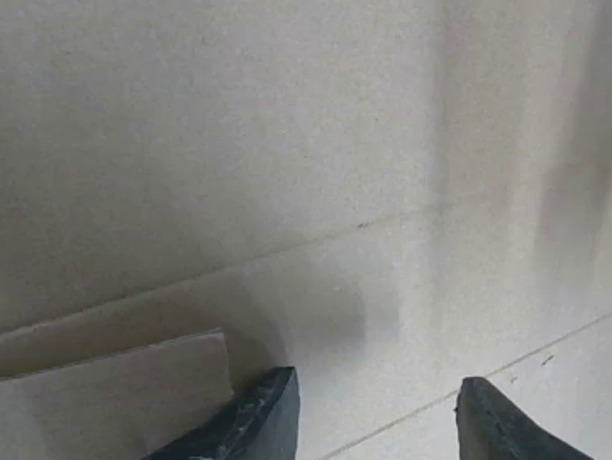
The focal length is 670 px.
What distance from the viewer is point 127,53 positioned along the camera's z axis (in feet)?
0.357

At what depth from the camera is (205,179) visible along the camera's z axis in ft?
0.403

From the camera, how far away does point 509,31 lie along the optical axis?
0.498ft

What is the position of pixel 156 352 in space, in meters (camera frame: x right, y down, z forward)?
(-0.028, 0.023, 0.128)

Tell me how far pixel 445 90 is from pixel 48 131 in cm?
8.2

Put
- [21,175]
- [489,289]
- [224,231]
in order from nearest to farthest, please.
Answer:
[21,175] < [224,231] < [489,289]

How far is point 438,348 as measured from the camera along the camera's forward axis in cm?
17.5

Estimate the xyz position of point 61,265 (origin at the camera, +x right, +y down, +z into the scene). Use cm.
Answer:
(-4.0, 0.6, 11.4)

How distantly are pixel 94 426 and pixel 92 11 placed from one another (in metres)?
0.072

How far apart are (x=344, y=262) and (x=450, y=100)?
1.68 inches

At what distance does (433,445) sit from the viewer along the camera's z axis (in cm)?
19.2

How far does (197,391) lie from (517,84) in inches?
4.02

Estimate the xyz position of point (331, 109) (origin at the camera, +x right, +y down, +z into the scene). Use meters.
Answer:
(0.005, -0.023, 0.132)

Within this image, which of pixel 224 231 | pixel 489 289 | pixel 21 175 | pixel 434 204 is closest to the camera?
pixel 21 175

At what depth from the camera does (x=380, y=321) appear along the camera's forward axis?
0.160 metres

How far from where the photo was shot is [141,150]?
11.5 cm

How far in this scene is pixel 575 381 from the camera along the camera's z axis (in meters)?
0.227

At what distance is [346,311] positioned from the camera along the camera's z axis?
152mm

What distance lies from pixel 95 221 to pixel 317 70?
48 millimetres

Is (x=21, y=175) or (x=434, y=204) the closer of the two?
(x=21, y=175)

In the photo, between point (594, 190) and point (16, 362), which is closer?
point (16, 362)

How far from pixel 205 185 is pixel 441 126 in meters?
0.057

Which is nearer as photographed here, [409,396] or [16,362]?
[16,362]
